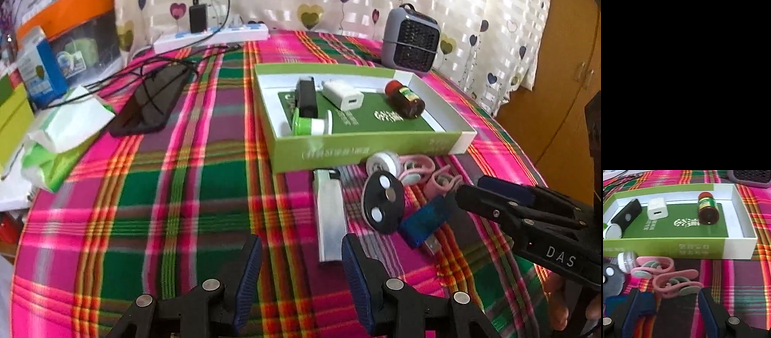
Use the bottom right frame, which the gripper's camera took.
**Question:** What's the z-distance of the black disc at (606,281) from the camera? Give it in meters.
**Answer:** About 0.160 meters.

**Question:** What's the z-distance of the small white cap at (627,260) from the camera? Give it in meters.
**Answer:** About 0.168 meters.

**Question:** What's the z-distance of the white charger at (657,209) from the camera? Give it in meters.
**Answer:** About 0.238 meters.

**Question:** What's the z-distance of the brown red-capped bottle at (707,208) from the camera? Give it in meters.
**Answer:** About 0.198 meters.

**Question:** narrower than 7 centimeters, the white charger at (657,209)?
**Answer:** Yes.

